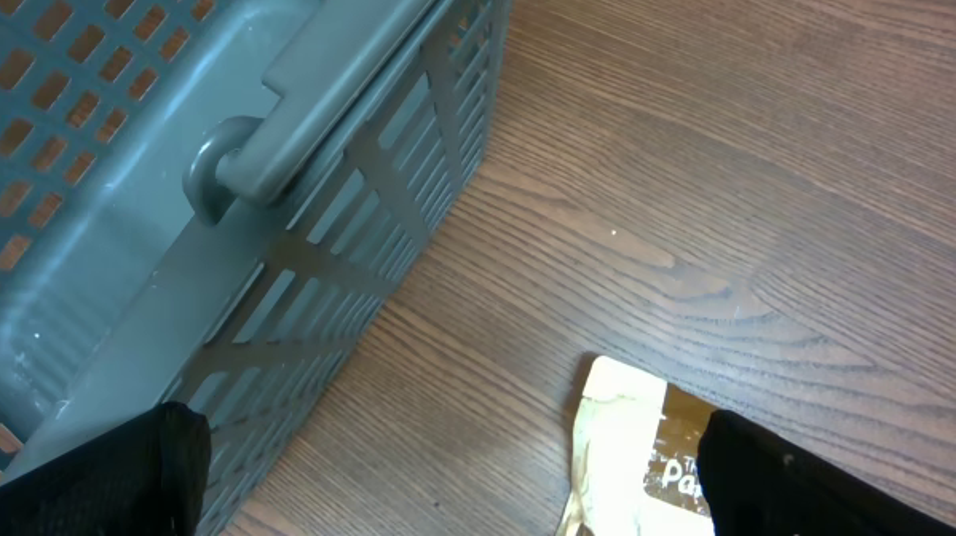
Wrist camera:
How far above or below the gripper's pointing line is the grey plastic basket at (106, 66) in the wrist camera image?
Up 3.3 centimetres
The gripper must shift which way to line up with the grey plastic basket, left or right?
Left
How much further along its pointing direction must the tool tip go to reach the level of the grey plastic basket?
28.1 centimetres
